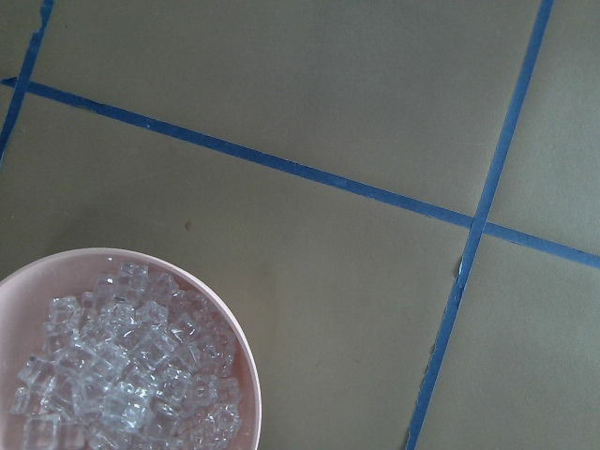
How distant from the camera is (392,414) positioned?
36.5 centimetres

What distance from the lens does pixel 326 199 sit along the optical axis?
1.200 feet

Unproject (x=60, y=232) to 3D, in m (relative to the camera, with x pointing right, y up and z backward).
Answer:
(-0.204, -0.008, -0.367)

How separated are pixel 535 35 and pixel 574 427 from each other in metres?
0.334

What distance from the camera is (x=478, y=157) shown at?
1.199ft

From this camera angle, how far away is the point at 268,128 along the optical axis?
1.202 ft

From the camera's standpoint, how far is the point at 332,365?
1.198 feet

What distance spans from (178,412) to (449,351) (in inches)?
8.77

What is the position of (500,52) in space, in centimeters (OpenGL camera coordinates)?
(16.8, 14.5, -36.6)

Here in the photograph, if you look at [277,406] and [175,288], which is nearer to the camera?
[175,288]

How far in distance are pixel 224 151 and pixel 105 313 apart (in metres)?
0.158

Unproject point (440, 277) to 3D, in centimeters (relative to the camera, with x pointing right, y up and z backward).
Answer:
(11.7, -4.6, -36.5)

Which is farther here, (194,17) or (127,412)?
(194,17)

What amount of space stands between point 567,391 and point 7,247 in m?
0.489

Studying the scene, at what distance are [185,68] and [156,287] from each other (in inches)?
7.24

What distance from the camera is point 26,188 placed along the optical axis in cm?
36.7

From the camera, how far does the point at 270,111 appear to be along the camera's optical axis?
36.6 centimetres

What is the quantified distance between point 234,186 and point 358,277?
0.130 metres

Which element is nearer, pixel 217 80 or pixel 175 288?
pixel 175 288

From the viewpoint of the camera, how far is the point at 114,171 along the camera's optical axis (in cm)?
36.7

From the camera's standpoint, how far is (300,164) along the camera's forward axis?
366 millimetres
